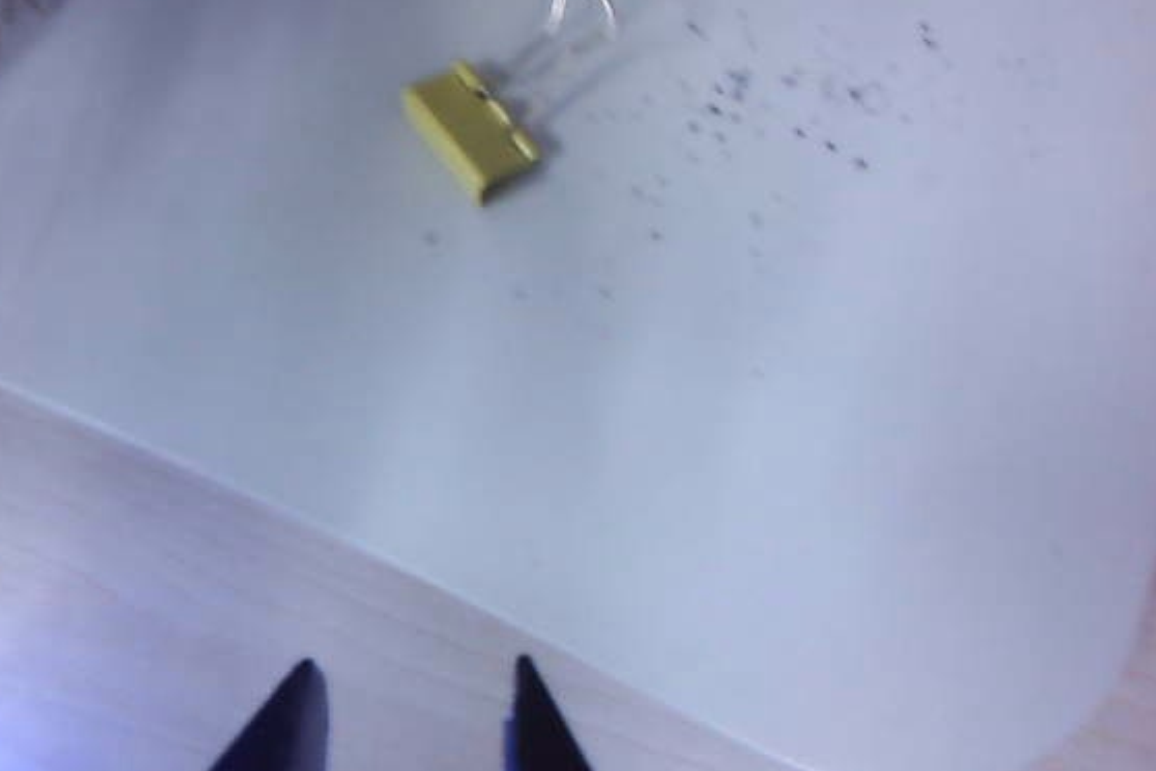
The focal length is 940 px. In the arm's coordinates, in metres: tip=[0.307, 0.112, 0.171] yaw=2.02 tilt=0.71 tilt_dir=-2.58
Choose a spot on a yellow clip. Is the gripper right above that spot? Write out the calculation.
Yellow clip: at (473, 135)
Going straight down, the gripper lands at: (518, 564)
Error right in the image ≈ -0.009 m
Error up in the image ≈ 0.084 m
Image right, in the arm's axes = (cos(yaw), sin(yaw)) = (cos(2.02), sin(2.02)) = (-0.434, 0.901)
Image up, in the arm's axes = (-sin(yaw), cos(yaw)) = (-0.901, -0.434)
Move = error right · image right + error up · image up = -0.009 · (-0.434, 0.901) + 0.084 · (-0.901, -0.434) = (-0.072, -0.045) m
Target = tip + move = (0.307, 0.112) + (-0.072, -0.045) = (0.235, 0.067) m
Distance to move = √((-0.072)² + (-0.045)²) = 0.085 m
Lined up (within 0.02 m)? 0.085 ≥ 0.02, so no
